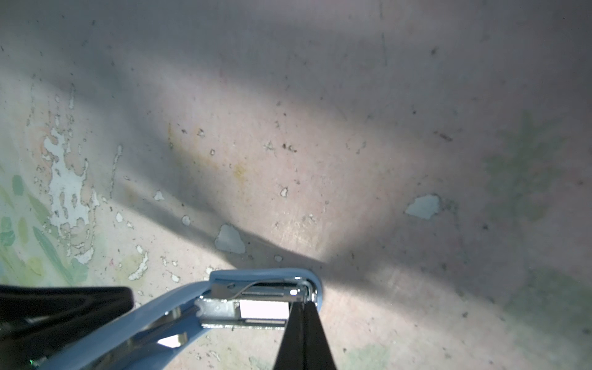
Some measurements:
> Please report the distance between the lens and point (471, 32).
Approx. 65 millimetres.
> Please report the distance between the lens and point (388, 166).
Approx. 84 millimetres.
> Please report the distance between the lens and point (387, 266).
Approx. 95 millimetres.
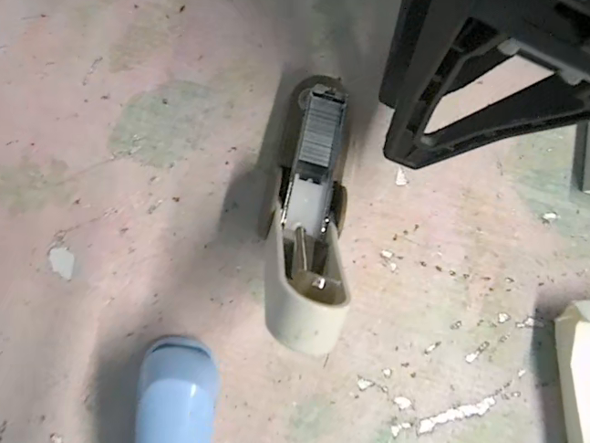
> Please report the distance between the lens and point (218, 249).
Approx. 239 millimetres.
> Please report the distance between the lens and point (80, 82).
Approx. 234 millimetres.
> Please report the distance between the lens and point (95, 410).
Approx. 225 millimetres.
